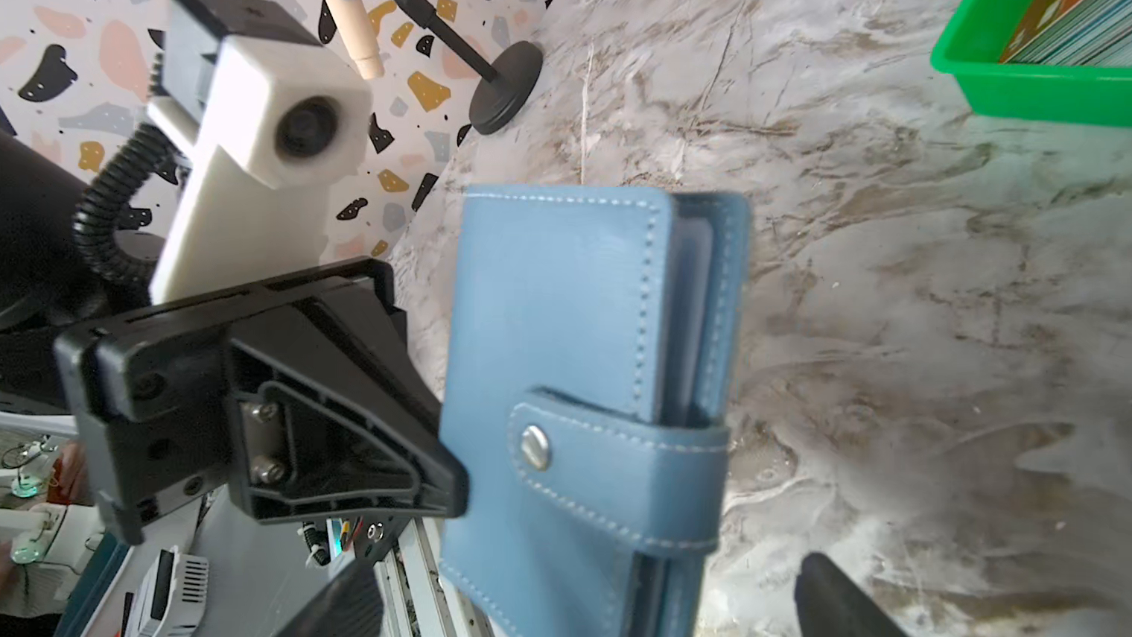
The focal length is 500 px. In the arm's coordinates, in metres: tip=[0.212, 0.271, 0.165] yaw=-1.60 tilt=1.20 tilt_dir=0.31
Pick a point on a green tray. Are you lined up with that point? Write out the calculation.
Green tray: pixel (1113, 97)
Going straight down, the gripper lands at: (592, 583)
Offset right in the image: about 0.143 m
Offset up in the image: about 0.148 m
Image right, in the arm's axes = (cos(yaw), sin(yaw)) = (cos(-1.60), sin(-1.60)) = (-0.029, -1.000)
Image up, in the arm's axes = (-sin(yaw), cos(yaw)) = (1.000, -0.029)
Move = offset right * image right + offset up * image up = 0.143 * (-0.029, -1.000) + 0.148 * (1.000, -0.029) = (0.144, -0.147) m
Target = tip + move = (0.212, 0.271) + (0.144, -0.147) = (0.356, 0.124) m
Distance to move = sqrt(0.144^2 + (-0.147)^2) = 0.206 m
Lined up (within 0.02 m)? 0.206 >= 0.02, so no
